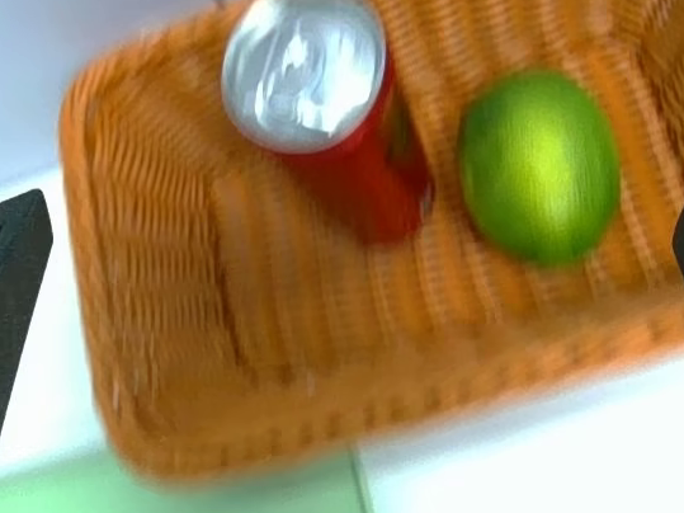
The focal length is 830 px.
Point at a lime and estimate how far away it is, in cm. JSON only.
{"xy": [537, 166], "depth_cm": 32.2}
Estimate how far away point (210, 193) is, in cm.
43.3
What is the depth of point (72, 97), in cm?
37.8
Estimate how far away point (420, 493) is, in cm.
37.4
